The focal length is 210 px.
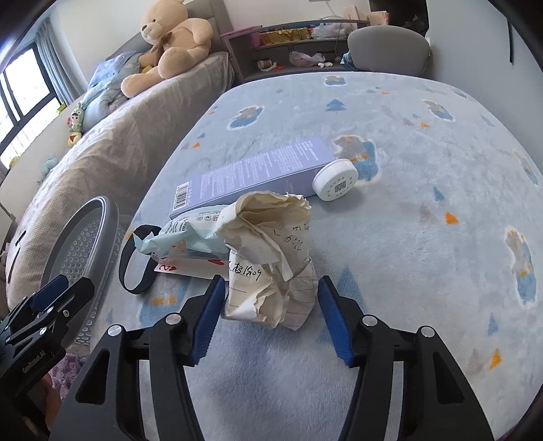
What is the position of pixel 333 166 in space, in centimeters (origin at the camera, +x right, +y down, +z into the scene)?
(4.5, -4.6, 14.6)

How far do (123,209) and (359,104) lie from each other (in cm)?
72.1

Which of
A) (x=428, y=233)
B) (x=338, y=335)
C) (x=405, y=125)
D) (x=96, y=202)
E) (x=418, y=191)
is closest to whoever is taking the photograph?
(x=338, y=335)

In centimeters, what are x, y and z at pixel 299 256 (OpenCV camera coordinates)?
(1.4, 1.5, 10.7)

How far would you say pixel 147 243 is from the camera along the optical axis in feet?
0.408

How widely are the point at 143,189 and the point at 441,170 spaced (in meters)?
0.825

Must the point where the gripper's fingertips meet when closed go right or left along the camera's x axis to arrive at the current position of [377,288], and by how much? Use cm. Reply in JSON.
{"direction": "right", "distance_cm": 7.0}

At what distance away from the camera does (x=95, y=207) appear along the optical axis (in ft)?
0.891

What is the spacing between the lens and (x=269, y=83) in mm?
419

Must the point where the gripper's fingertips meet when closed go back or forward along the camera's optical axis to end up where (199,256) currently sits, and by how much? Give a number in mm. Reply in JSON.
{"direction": "forward", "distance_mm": 19}

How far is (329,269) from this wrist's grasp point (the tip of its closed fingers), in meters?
0.042

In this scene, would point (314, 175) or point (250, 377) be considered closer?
point (250, 377)

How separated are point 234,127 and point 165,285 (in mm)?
255

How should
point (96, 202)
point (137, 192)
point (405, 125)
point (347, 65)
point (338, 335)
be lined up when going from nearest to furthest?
point (338, 335) < point (405, 125) < point (96, 202) < point (137, 192) < point (347, 65)

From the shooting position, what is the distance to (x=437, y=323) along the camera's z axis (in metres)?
0.096

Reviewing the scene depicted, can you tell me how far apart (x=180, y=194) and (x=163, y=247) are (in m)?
0.070

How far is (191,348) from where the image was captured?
0.062 metres

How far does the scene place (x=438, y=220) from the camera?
137mm

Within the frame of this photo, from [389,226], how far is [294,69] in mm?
1226

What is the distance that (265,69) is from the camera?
1062mm

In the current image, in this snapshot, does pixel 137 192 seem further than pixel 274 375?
Yes

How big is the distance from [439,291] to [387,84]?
0.433m

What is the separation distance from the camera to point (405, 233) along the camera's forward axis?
141 mm

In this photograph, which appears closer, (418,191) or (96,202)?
(418,191)

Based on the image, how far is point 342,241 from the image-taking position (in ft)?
0.497

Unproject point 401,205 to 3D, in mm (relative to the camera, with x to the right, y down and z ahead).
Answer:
(112, -19, 156)

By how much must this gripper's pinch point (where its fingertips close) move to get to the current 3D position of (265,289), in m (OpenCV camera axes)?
(-0.004, -0.008, -0.035)
